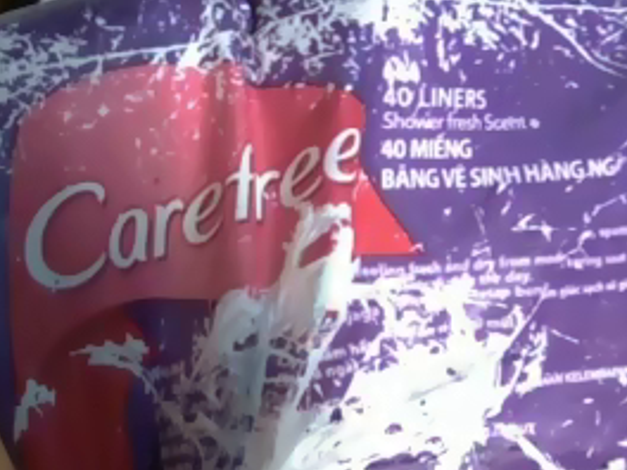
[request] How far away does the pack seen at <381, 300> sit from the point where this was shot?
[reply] It's about 9.0 cm away.
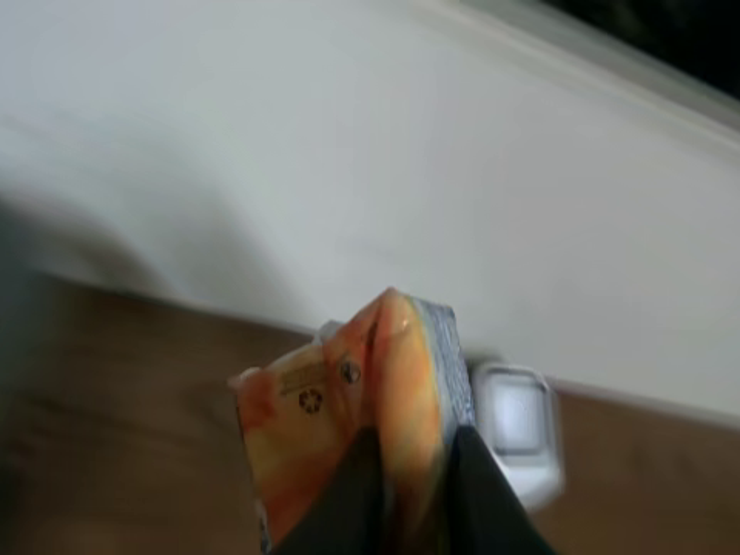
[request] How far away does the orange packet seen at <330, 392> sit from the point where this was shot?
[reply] It's about 10.7 cm away.
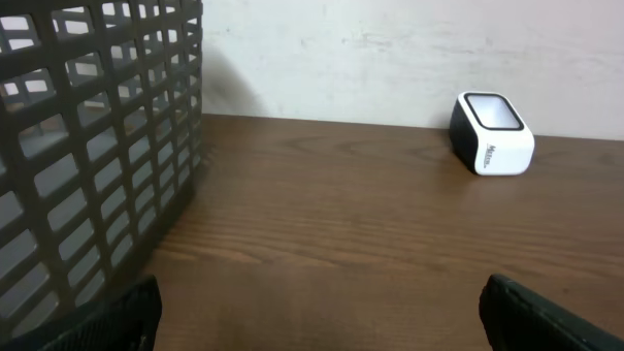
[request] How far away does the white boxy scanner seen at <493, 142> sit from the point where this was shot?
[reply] It's about 45.1 cm away.
